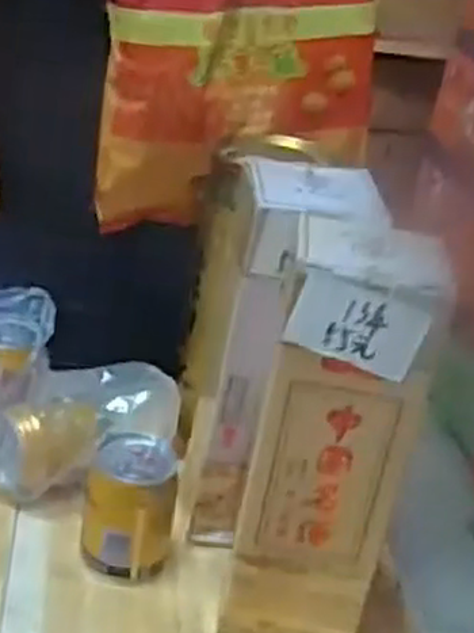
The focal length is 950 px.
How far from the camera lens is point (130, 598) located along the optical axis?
657 millimetres

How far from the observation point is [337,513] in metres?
0.587

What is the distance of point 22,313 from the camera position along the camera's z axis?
0.789m

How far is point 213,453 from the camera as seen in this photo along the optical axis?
68.5 cm

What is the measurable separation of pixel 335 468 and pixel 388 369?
0.073 m

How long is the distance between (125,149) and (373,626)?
42.0cm

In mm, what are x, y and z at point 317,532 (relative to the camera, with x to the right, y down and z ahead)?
(49, 134, 594)

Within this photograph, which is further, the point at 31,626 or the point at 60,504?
the point at 60,504

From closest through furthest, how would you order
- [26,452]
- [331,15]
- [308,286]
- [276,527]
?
[308,286] < [276,527] < [26,452] < [331,15]

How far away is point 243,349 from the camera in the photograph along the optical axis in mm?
653

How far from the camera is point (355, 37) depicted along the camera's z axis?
797 millimetres

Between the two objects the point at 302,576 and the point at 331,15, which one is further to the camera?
the point at 331,15

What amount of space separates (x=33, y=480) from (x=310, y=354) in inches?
10.72

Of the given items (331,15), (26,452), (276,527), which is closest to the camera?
(276,527)

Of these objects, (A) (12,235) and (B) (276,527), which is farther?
(A) (12,235)

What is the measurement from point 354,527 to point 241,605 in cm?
9.5

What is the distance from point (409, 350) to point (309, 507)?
0.397ft

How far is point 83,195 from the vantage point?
84.1 centimetres

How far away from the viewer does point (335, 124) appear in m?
0.829

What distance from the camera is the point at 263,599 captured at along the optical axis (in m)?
0.618

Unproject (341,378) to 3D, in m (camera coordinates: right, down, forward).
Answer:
(0.059, 0.035, 0.546)

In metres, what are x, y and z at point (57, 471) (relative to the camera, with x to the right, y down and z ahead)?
(-0.135, 0.116, 0.704)

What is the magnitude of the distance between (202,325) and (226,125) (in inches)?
6.61
